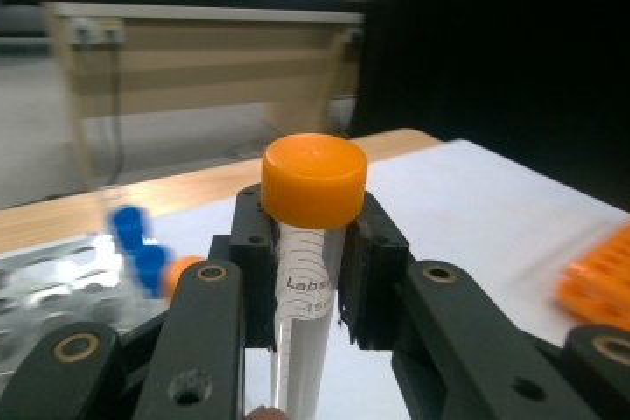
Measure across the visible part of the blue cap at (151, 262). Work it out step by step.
Physical size: about 2.1 cm
Endpoints: (146, 245), (160, 292)
Size in the image = sqrt((160 - 146)^2 + (292 - 245)^2) = 49 px
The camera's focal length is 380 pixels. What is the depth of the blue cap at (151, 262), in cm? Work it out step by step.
Depth = focal length * physical size / size in the image = 380 * 2.1 / 49 = 16.3 cm
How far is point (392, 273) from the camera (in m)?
0.08
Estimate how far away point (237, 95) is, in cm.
169.4
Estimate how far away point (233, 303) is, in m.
0.07
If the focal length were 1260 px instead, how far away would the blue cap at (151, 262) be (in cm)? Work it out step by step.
Depth = focal length * physical size / size in the image = 1260 * 2.1 / 49 = 54.0 cm
